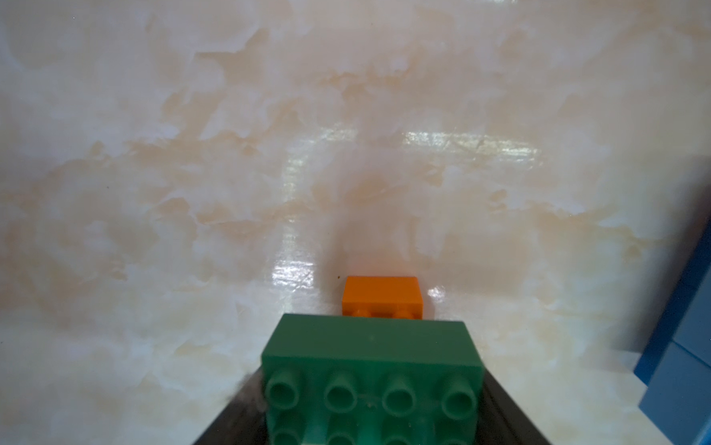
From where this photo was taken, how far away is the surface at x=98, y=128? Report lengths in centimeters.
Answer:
11cm
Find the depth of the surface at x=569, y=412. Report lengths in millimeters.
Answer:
136mm
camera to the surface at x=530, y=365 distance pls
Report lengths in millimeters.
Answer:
130mm
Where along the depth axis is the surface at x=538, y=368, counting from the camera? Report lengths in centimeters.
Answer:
13cm
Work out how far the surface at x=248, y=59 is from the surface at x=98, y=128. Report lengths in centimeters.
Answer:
7cm
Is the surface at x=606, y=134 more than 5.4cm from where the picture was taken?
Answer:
yes
